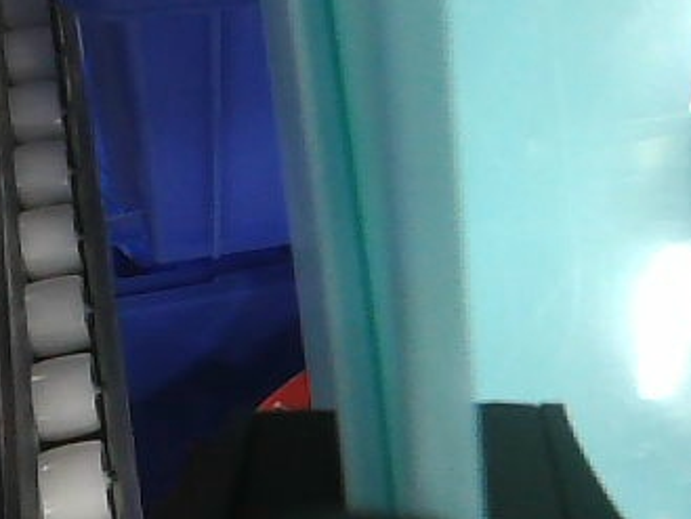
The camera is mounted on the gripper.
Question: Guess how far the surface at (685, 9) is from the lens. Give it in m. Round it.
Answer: About 0.19 metres

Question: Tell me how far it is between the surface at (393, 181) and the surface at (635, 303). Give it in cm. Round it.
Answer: About 13 centimetres

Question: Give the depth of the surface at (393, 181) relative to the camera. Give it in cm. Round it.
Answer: About 8 centimetres

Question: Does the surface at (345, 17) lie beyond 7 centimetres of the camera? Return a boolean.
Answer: True

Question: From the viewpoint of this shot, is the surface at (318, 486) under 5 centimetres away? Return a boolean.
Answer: False

